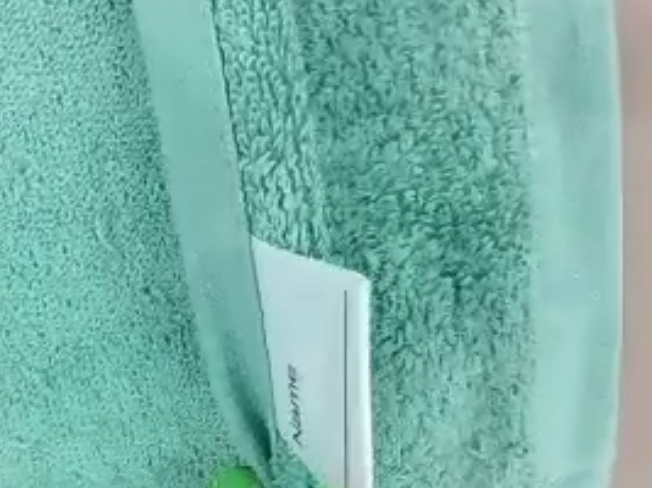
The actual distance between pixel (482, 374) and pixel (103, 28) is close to 0.095 m.
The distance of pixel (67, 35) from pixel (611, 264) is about 0.107 m.
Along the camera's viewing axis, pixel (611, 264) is 0.163 m out.
